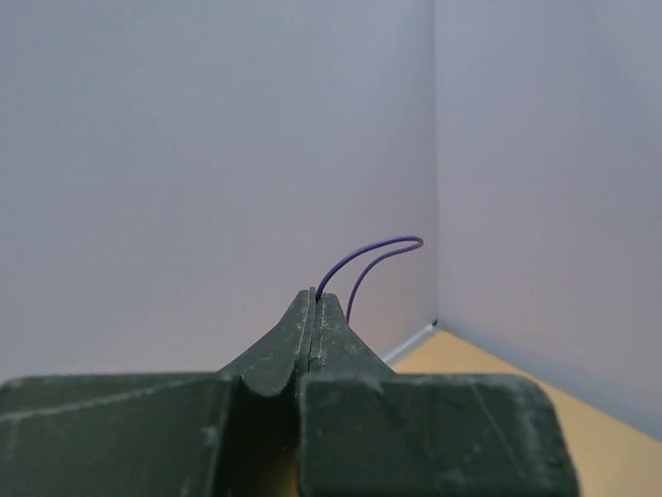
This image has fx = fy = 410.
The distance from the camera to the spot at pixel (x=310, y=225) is 74.8 cm.
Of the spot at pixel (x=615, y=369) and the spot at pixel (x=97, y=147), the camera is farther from the spot at pixel (x=615, y=369).
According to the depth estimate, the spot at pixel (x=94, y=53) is 46.3 cm from the camera.
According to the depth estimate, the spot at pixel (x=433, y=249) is 102.9 cm from the camera.
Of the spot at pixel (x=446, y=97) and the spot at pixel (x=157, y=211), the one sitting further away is the spot at pixel (x=446, y=97).
